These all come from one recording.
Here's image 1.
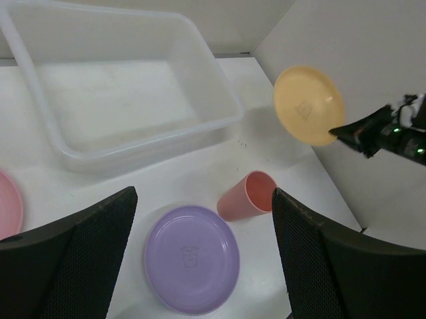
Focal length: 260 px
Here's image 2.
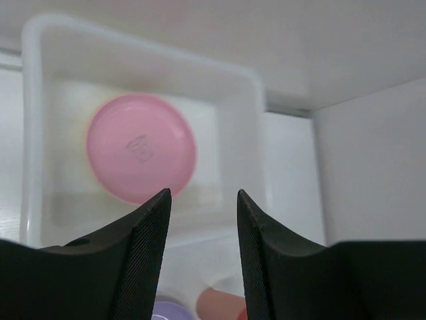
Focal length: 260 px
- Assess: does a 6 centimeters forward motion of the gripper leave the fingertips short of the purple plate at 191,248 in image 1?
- Yes
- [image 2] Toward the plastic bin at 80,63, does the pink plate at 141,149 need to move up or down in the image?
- Up
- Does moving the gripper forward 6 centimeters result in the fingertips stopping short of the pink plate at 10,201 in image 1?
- Yes
